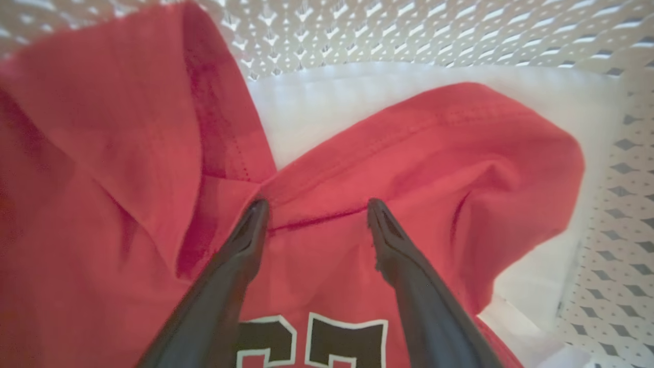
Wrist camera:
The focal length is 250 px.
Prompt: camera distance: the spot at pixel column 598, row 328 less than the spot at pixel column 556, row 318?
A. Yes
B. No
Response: A. Yes

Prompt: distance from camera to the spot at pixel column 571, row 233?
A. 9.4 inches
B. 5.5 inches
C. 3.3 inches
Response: B. 5.5 inches

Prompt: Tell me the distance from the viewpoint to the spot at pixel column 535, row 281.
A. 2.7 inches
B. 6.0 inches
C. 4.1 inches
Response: B. 6.0 inches

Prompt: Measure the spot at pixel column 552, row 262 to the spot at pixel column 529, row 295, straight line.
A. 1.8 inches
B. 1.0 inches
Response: B. 1.0 inches

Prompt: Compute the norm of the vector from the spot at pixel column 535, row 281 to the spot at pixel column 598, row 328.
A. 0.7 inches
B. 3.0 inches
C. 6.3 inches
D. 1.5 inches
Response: D. 1.5 inches

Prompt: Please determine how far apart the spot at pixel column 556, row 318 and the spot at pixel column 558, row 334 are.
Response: 0.4 inches

